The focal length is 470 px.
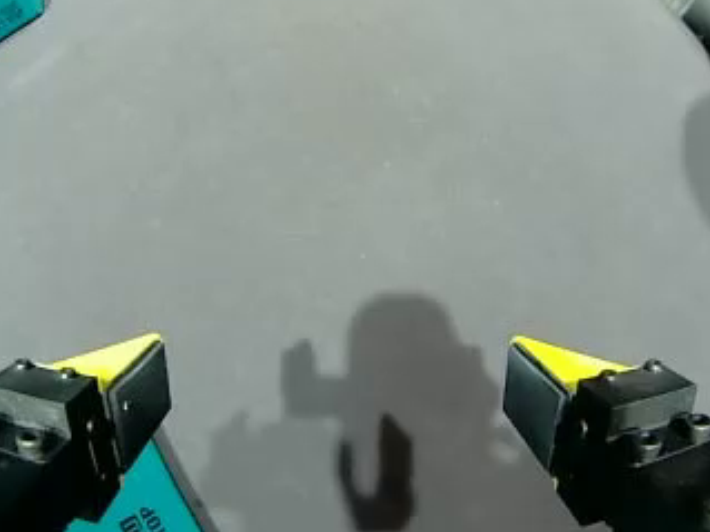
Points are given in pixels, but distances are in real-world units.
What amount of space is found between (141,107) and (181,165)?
7.1 cm

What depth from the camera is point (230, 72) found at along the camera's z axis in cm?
35.3

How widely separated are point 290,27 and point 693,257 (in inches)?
15.61

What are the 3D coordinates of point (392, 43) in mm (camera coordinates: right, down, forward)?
(32, -183, 358)

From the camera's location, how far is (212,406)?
0.30 m

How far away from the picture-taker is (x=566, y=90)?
13.71 inches

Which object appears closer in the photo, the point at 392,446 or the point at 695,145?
the point at 392,446

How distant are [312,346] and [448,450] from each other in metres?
0.12

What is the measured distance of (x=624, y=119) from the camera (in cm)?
34.2

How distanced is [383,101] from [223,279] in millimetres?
180

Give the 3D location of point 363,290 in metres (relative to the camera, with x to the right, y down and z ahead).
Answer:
(0.006, 0.017, 0.319)

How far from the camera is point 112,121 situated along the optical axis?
0.35 metres

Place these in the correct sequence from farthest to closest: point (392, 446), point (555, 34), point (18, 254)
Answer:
point (555, 34)
point (18, 254)
point (392, 446)

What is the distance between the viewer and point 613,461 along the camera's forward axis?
7.1cm

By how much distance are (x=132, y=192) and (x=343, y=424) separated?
23.0 centimetres

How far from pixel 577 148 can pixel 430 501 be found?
286 millimetres

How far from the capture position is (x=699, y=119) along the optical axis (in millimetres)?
342

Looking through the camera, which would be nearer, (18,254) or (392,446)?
(392,446)

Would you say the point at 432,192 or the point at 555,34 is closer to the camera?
the point at 432,192

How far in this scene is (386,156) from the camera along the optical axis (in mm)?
338

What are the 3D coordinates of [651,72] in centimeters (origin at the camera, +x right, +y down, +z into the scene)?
(28.1, -16.9, 35.2)

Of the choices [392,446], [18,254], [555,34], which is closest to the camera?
[392,446]

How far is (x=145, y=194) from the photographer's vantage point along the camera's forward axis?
13.12 inches
